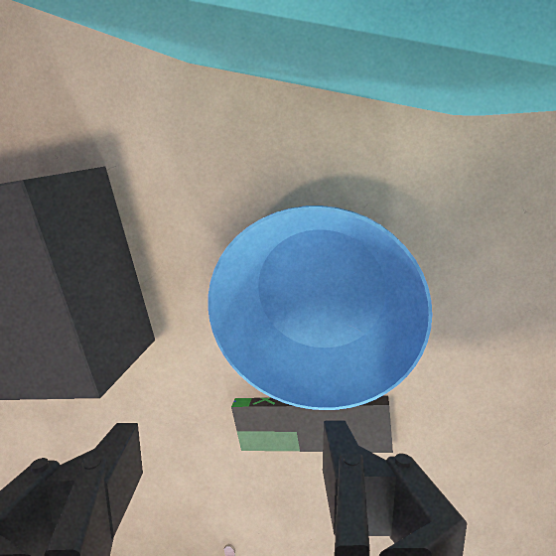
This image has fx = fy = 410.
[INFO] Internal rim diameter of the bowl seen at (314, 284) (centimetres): 9.2
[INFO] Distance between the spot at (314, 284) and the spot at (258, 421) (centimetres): 8.9
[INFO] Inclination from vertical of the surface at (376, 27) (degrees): 89
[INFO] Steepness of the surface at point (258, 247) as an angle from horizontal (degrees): 53
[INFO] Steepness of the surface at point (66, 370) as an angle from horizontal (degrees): 0
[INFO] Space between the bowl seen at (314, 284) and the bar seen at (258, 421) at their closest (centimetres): 2.4
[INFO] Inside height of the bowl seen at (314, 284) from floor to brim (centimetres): 2.9
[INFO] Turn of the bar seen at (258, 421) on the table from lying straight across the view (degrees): 9
